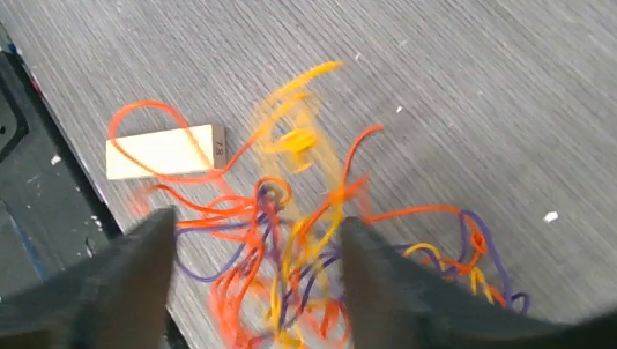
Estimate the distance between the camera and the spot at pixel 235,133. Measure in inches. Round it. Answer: Approx. 11 inches.
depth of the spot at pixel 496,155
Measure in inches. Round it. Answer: Approx. 9 inches.
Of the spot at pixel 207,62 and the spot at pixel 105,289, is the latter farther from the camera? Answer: Nope.
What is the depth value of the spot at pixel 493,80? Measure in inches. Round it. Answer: Approx. 9 inches.
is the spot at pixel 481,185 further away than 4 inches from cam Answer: Yep.
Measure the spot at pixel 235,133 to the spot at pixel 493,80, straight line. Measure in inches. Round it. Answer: Approx. 5 inches.
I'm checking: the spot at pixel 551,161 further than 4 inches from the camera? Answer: Yep.
